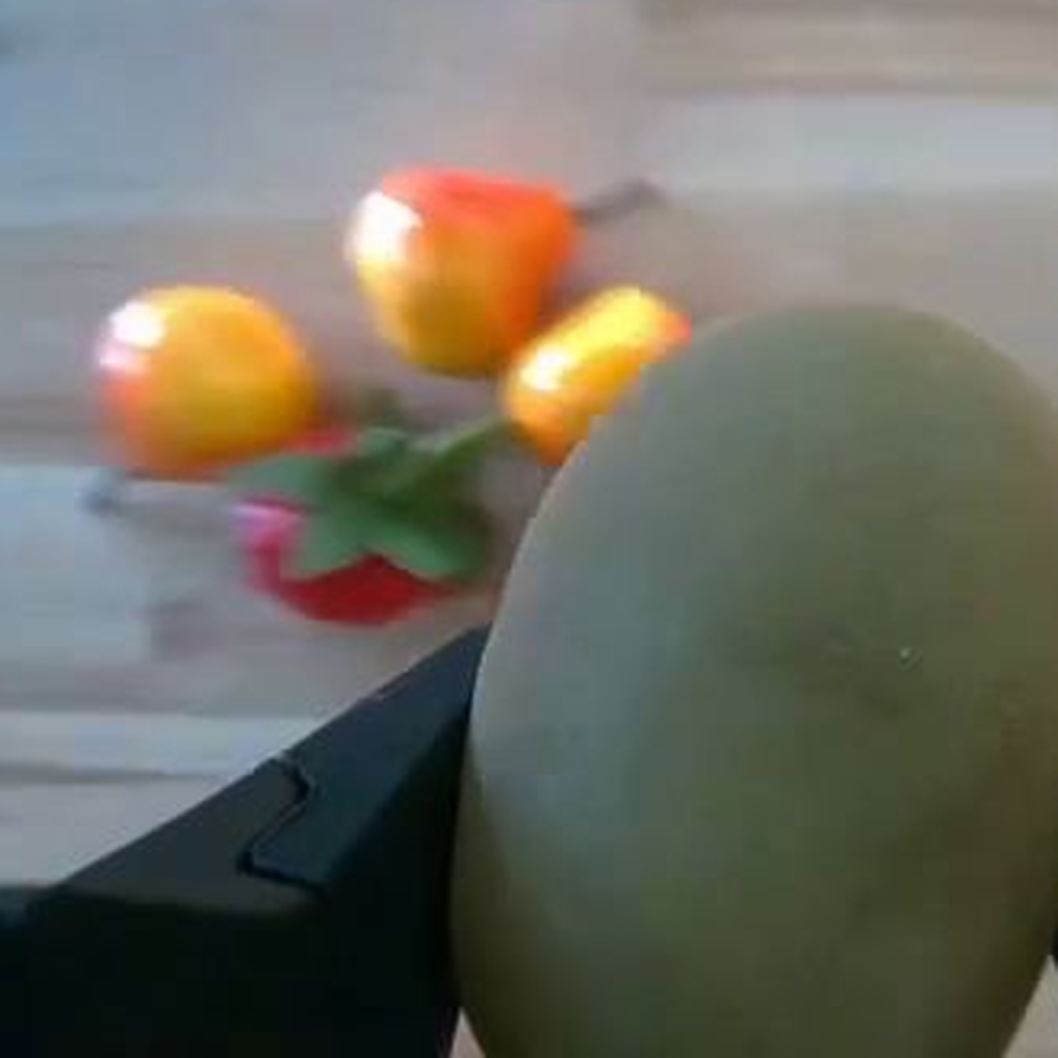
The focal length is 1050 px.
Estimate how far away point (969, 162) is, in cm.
17.0
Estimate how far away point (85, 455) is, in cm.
18.5
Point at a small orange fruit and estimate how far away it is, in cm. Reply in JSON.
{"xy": [207, 377], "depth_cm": 15.8}
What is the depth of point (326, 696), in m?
0.179
